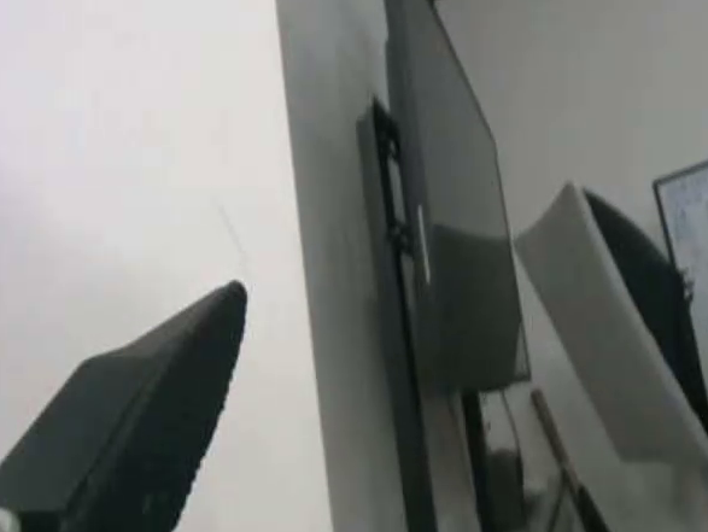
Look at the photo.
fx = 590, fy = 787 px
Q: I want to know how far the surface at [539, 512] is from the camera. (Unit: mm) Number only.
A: 2024
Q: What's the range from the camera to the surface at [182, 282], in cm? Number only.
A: 102
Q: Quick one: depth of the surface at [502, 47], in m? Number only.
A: 3.21
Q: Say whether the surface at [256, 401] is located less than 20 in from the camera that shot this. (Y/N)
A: N
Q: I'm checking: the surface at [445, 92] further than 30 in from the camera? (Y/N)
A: Y
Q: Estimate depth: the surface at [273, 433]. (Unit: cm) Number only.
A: 93
